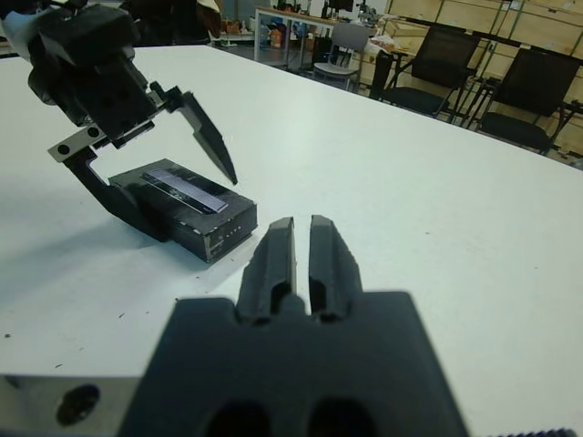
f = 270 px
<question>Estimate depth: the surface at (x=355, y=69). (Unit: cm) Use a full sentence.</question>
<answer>In camera coordinates, the surface at (x=355, y=69) has a depth of 259.0 cm.</answer>
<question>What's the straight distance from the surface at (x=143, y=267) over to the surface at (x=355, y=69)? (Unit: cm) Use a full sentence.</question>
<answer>The real-world distance between the surface at (x=143, y=267) and the surface at (x=355, y=69) is approximately 295.4 cm.</answer>
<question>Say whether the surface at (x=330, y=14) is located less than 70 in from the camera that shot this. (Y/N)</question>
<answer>N</answer>
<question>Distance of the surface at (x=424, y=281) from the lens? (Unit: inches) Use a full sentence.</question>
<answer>The camera is separated from the surface at (x=424, y=281) by 8.5 in.</answer>
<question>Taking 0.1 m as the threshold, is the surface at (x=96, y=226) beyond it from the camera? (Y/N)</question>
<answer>Y</answer>
